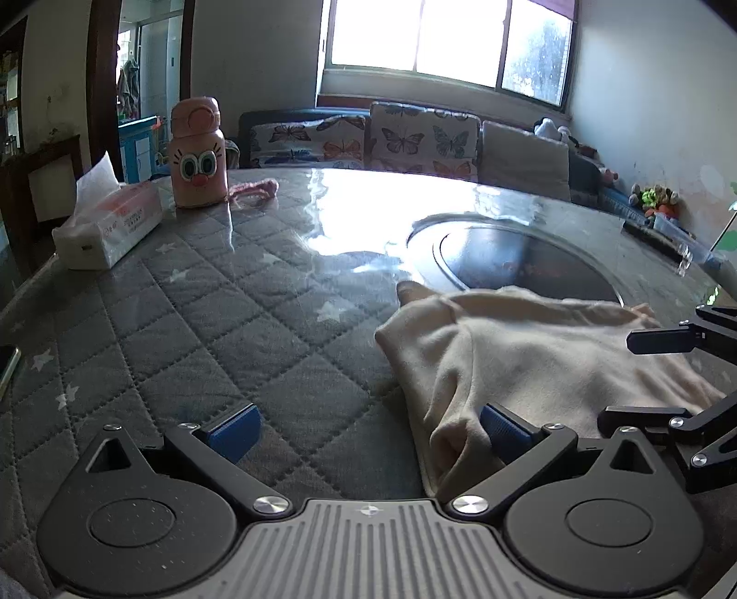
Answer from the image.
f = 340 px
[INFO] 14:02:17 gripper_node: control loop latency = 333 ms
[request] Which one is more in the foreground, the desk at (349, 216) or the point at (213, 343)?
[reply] The point at (213, 343)
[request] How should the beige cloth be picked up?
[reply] Pinch a raised fold and lift gently.
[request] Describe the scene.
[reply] A robot gripper is at a table with a grey quilted, star-patterned cover, with beige cloth by its right jaw. Further back are a pink object with a cartoon face and a pack of tissues. Behind the table are cushions, some with butterflies, below a bright window.
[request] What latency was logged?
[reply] The logged control loop latency was 333 ms.
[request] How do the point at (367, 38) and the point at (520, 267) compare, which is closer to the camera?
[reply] The point at (520, 267)
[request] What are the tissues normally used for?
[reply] Wiping hands, faces or spills.
